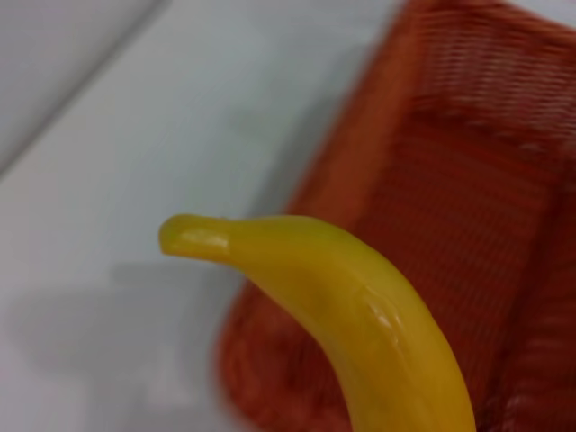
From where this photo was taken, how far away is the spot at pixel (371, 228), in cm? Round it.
43 cm
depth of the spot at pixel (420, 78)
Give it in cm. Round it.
46 cm
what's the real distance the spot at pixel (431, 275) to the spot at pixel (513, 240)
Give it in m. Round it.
0.07 m
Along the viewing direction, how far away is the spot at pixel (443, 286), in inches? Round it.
16 in
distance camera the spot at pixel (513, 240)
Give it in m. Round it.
0.43 m
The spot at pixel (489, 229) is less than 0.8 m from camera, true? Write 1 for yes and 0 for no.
1
